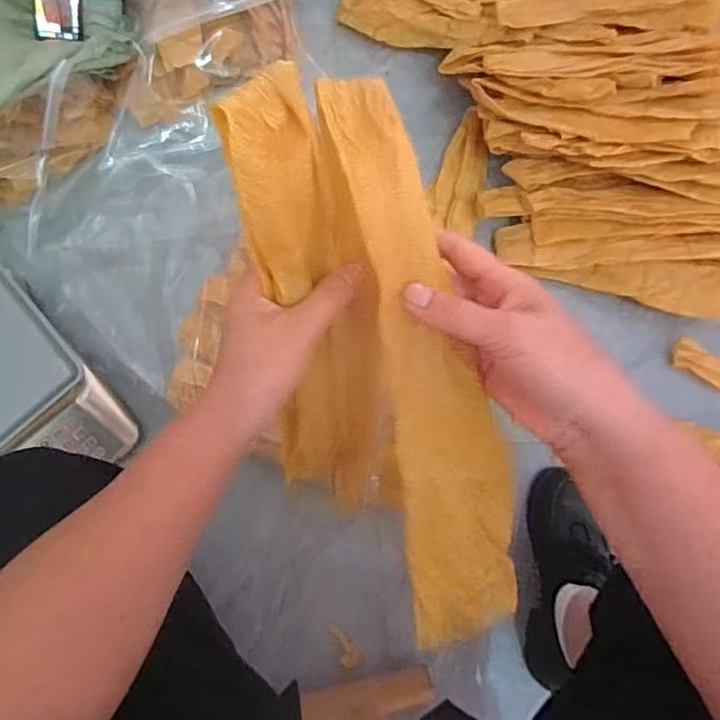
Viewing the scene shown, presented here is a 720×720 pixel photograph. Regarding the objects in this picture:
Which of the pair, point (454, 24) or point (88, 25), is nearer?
point (88, 25)

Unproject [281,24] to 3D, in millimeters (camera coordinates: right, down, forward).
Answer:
(-138, -587, 868)

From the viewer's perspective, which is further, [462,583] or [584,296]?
[584,296]

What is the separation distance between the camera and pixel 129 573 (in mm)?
298

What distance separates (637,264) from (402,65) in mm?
520

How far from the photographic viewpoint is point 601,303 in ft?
3.01

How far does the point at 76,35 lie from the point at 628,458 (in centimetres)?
95.1

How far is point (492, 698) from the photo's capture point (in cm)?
78.6

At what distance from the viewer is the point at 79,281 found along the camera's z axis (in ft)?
2.60

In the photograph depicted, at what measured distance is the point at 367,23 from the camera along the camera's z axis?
0.97m

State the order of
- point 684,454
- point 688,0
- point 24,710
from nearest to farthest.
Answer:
point 24,710 → point 684,454 → point 688,0

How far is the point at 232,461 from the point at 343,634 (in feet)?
1.79

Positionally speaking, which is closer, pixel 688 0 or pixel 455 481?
pixel 455 481

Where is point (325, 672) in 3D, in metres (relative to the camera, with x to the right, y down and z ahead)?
(-0.057, 0.380, 0.784)

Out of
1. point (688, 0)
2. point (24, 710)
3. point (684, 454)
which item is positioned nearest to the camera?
point (24, 710)

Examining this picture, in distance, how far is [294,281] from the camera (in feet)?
1.08

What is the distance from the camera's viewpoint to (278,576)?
0.79 meters

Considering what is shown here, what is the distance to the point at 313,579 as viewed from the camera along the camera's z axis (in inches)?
31.48

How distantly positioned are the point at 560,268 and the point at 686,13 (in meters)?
0.46

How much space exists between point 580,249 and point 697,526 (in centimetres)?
65.3

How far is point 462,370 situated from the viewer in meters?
0.35

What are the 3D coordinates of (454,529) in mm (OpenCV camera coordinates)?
(49, 93, 360)

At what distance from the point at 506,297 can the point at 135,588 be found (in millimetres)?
258
